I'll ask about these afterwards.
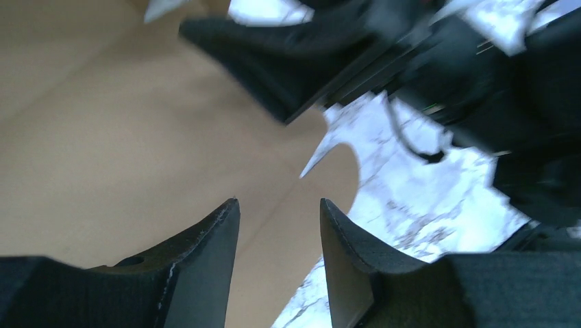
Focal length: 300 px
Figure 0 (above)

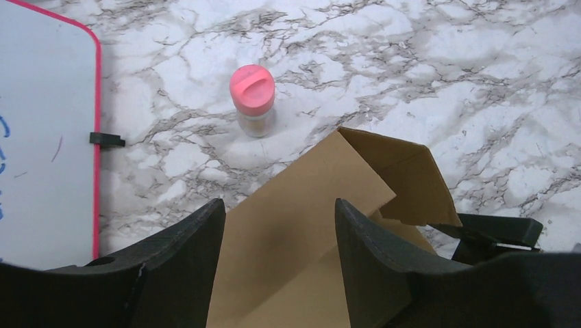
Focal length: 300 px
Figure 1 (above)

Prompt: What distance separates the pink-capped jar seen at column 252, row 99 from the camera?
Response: roughly 269 millimeters

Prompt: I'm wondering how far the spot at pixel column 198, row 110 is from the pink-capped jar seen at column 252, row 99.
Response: roughly 152 millimeters

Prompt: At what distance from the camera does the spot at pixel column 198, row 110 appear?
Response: roughly 391 millimeters

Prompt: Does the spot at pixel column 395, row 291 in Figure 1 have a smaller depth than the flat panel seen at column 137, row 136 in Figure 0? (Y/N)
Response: Y

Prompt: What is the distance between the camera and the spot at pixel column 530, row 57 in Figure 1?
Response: roughly 430 millimeters

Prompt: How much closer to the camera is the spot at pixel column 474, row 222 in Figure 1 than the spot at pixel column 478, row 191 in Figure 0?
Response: 124 millimeters

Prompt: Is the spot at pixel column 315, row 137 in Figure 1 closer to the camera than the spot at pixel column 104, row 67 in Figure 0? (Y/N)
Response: N

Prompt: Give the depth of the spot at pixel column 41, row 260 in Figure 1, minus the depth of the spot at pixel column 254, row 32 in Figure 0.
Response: 157 millimeters

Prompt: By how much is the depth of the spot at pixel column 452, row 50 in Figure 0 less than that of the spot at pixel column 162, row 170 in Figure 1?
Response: 234 millimeters

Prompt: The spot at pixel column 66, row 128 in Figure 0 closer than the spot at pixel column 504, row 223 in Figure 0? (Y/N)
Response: Y

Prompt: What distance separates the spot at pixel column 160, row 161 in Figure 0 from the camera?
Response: roughly 228 millimeters

